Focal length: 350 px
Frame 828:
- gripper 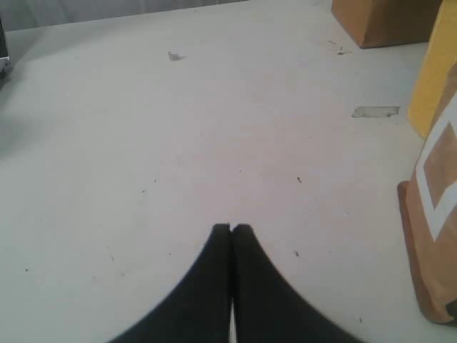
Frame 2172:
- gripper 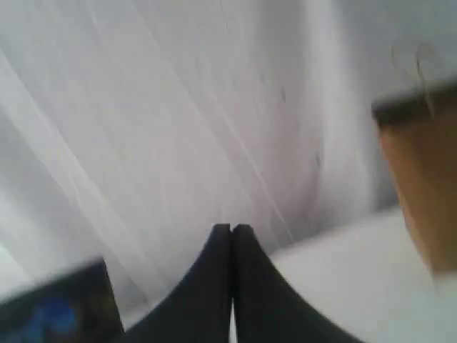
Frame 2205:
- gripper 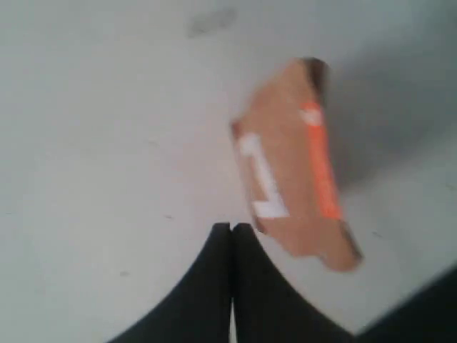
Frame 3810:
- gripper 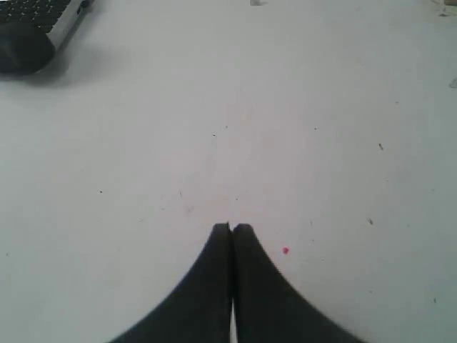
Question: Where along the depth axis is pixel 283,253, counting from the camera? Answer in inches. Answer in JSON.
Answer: {"estimate_in": 9.4}

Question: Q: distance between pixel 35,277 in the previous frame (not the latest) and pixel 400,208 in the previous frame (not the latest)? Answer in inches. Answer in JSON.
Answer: {"estimate_in": 14.3}

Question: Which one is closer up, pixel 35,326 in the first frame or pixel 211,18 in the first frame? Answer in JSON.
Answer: {"estimate": "pixel 35,326 in the first frame"}

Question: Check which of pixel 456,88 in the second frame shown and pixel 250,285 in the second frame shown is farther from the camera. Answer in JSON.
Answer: {"estimate": "pixel 456,88 in the second frame shown"}

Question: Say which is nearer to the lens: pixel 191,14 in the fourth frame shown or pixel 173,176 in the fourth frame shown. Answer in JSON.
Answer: {"estimate": "pixel 173,176 in the fourth frame shown"}

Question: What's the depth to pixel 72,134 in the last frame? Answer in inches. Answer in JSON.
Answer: {"estimate_in": 13.2}

